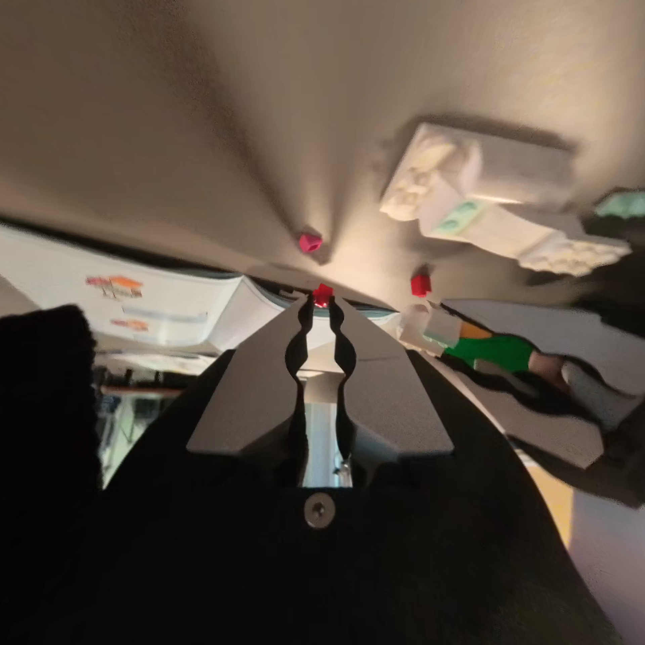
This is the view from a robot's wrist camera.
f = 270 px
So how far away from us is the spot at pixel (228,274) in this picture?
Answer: 0.156 metres
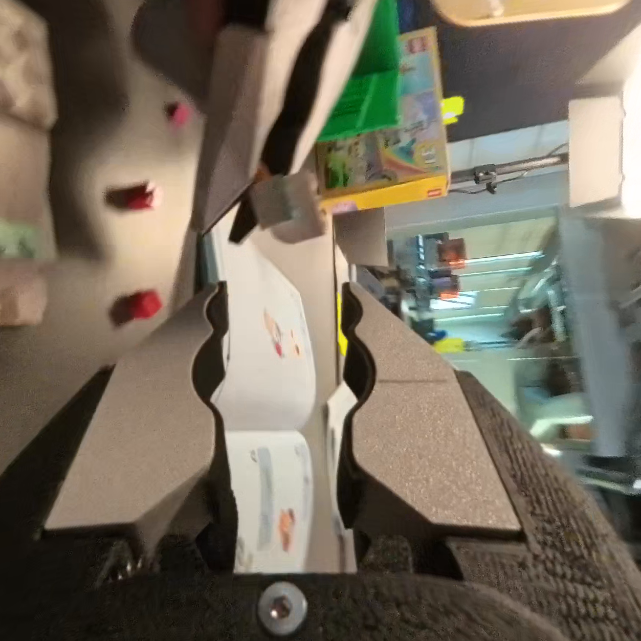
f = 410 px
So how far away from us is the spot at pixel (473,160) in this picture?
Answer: 4.999 metres
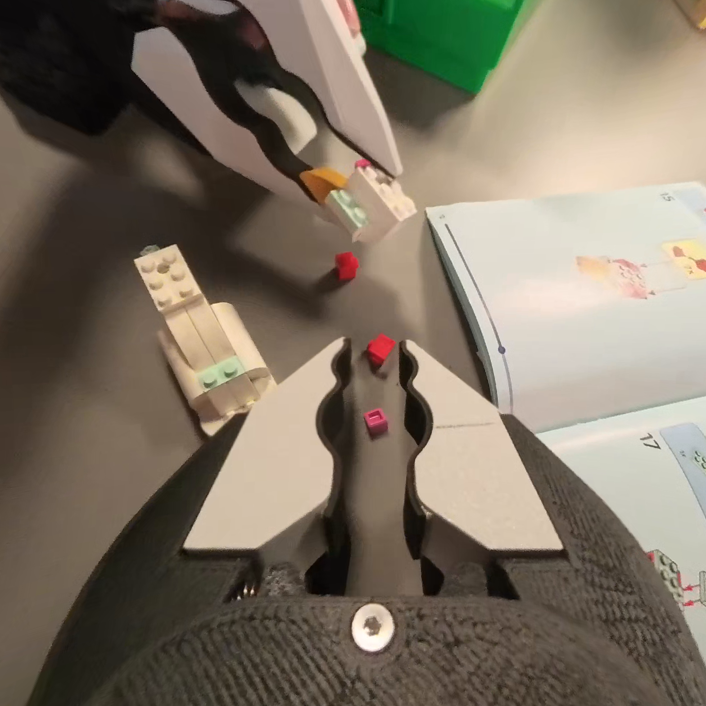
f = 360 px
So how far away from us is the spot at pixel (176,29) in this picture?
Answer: 0.139 metres
